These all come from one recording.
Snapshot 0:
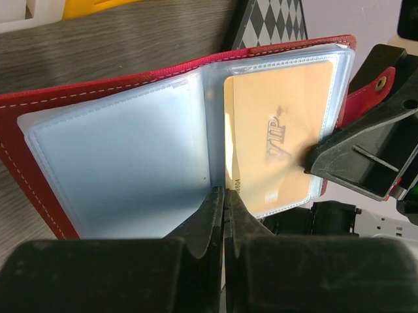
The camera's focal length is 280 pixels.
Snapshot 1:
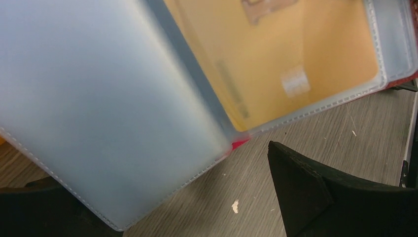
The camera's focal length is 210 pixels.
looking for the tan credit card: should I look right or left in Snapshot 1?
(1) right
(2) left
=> (1)
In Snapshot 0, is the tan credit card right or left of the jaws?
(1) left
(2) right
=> (2)
